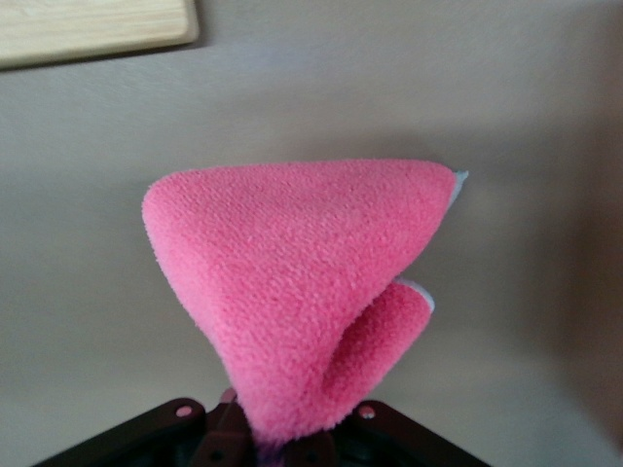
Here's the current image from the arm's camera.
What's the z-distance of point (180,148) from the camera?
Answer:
7.7 inches from the camera.
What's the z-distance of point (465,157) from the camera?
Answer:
Maybe 7.7 inches.
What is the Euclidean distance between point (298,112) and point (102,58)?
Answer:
3.9 inches
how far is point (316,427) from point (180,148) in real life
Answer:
I'd say 6.0 inches.
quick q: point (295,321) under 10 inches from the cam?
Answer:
Yep.
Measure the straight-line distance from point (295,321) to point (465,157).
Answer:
The distance is about 5.4 inches.
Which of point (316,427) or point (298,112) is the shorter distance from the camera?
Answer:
Point (316,427) is nearer the lens.
